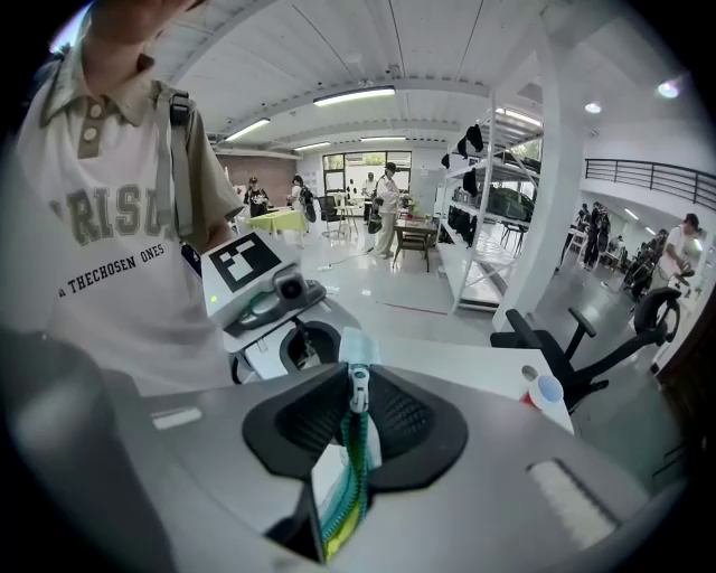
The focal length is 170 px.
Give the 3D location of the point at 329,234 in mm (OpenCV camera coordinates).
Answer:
(-818, -1180, 4112)

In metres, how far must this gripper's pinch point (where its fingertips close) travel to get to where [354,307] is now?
1.725

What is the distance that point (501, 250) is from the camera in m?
1.643

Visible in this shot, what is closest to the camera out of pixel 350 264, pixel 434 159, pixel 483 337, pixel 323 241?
pixel 483 337

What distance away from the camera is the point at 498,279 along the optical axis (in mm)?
1757

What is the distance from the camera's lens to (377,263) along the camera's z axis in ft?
8.866

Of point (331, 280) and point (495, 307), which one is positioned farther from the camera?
point (331, 280)

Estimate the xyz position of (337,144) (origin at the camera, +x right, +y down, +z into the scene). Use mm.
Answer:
(-804, -4455, 4584)

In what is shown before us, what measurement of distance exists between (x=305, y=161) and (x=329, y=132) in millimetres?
1559

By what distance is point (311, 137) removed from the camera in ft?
12.840

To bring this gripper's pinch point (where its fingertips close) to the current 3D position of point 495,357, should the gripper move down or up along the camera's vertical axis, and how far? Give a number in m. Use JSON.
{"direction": "down", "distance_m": 0.164}

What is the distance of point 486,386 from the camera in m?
0.314

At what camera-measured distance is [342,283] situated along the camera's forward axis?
2.217 m

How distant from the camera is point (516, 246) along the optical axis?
2.684 meters

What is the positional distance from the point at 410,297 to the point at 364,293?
548mm

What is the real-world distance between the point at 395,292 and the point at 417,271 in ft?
2.292

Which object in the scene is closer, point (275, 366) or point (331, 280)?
point (275, 366)

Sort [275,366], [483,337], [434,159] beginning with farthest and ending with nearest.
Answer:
[434,159] → [483,337] → [275,366]

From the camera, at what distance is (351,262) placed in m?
2.763

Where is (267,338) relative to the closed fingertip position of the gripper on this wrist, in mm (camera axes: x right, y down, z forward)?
(-73, -4, 21)

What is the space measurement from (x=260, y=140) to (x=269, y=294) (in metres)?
6.493

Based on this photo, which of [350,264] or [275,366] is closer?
[275,366]

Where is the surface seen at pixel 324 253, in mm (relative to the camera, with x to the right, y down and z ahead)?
(-699, -526, 3119)

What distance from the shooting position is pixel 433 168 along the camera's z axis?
4.553 metres

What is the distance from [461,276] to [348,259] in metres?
1.795

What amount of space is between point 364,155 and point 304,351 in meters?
5.929

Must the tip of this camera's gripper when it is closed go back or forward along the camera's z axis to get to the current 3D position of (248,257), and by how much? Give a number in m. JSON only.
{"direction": "forward", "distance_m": 0.028}
